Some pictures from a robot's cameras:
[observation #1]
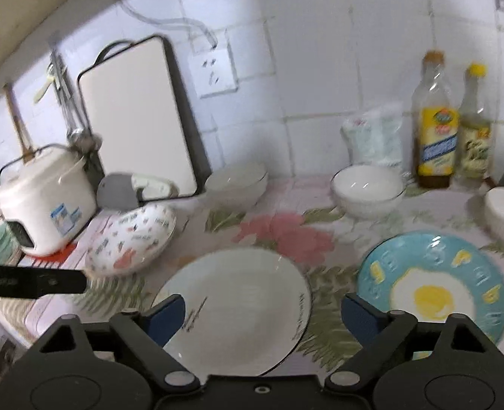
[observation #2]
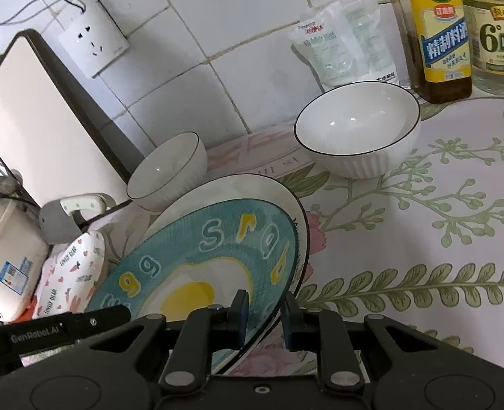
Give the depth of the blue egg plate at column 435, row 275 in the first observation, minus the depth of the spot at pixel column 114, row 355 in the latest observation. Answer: 9.8 in
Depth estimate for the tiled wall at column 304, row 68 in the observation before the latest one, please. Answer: Approx. 18.3 in
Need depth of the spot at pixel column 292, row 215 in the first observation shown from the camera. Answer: Approx. 19.1 in
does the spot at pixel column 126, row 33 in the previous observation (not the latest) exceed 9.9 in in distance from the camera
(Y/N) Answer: Y
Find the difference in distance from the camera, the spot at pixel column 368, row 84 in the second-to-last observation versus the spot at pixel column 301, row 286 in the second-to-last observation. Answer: Approx. 4.9 in
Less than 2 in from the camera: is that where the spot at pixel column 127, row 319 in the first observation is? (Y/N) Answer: N
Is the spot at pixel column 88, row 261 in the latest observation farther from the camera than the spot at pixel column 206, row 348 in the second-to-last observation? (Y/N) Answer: Y
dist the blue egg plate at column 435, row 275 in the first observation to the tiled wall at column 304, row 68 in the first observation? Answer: Approx. 15.9 in
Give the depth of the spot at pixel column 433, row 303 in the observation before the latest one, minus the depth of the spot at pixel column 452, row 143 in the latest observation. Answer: 1.6 in
